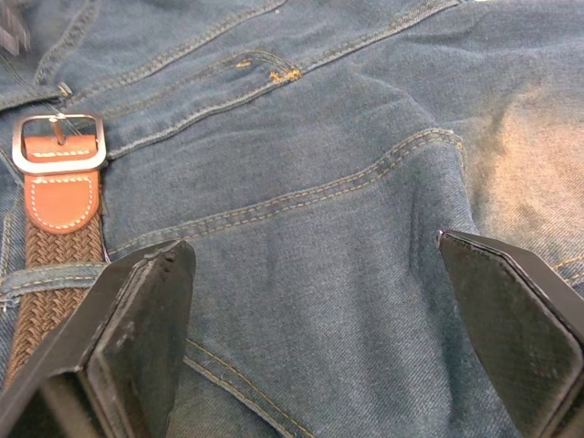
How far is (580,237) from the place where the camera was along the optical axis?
14.2cm

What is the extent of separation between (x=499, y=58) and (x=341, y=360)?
191 mm

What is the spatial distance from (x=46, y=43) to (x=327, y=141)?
20.2 cm

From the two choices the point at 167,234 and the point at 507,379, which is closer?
the point at 507,379

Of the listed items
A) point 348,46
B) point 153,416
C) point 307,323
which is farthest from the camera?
point 348,46

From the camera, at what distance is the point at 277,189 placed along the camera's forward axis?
0.155m

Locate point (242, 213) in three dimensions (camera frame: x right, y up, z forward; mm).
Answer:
(-20, 1, 150)

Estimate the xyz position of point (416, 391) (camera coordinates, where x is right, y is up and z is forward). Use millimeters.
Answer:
(40, -55, 112)

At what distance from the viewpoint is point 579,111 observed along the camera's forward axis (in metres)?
0.181

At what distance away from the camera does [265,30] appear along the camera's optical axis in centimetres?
23.4

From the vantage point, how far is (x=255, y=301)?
0.427ft

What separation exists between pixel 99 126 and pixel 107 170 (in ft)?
0.070

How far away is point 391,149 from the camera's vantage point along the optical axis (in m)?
0.165

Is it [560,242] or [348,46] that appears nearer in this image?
[560,242]

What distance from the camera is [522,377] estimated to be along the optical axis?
0.068 m

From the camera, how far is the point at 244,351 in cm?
12.3

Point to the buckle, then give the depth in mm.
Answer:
(57, 144), 155 mm
